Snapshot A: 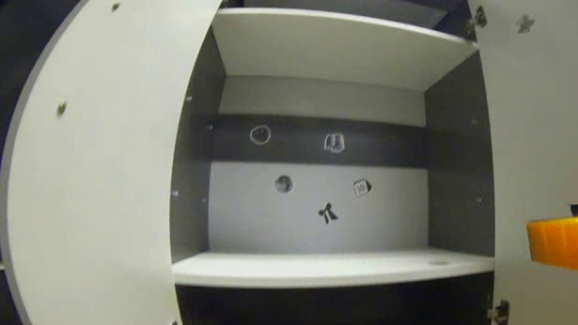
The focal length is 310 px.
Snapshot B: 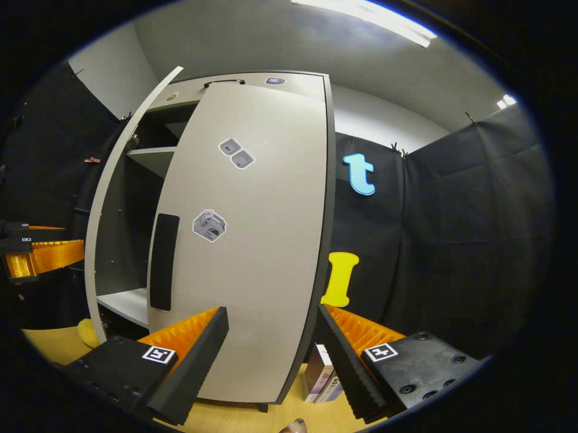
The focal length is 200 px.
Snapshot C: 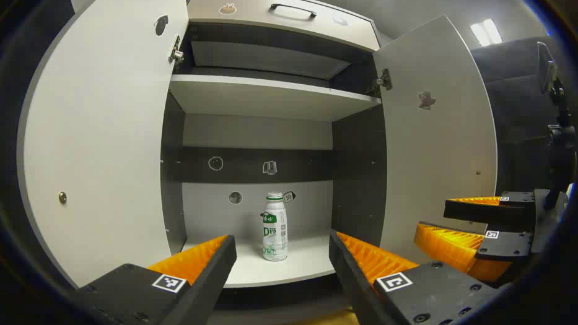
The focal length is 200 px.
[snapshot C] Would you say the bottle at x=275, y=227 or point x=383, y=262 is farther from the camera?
The bottle at x=275, y=227 is further away.

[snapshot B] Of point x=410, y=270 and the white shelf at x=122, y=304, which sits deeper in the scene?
The more distant is point x=410, y=270.

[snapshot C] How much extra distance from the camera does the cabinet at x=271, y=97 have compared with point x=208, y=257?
By about 12.1 in.

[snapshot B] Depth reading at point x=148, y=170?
I'd say 18.0 in.

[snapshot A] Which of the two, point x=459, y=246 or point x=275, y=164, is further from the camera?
Probably point x=275, y=164.

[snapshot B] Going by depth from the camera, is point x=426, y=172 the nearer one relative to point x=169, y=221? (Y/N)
N

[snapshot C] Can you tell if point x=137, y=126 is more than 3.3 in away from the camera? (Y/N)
Y

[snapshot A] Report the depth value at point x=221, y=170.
Somewhere near 25.9 in.

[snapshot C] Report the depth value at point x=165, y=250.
I'd say 9.9 in.

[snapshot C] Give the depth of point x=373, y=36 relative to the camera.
About 16.7 in from the camera.

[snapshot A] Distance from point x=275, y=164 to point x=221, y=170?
Estimated: 4.7 in.

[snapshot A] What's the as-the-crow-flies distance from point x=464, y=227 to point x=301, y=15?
I get 20.7 in.

